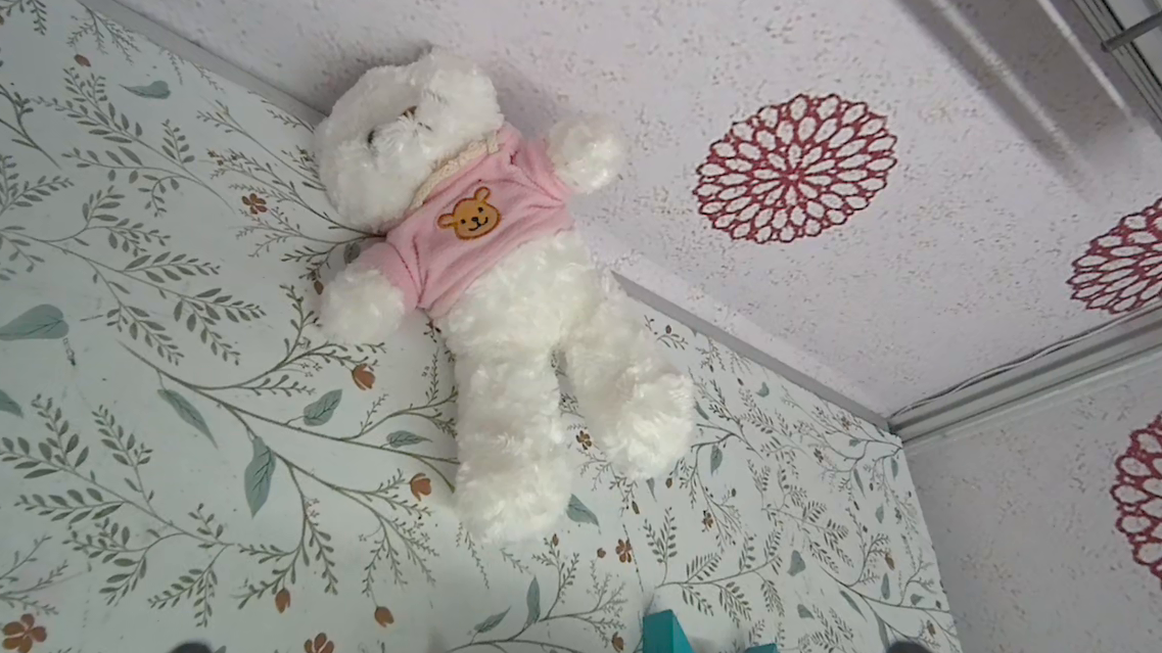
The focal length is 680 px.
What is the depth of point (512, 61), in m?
0.510
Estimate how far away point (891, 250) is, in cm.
66.3
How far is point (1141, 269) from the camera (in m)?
0.679
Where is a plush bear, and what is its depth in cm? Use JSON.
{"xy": [432, 173], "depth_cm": 43.8}
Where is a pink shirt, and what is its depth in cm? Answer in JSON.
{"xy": [500, 202], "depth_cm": 44.5}
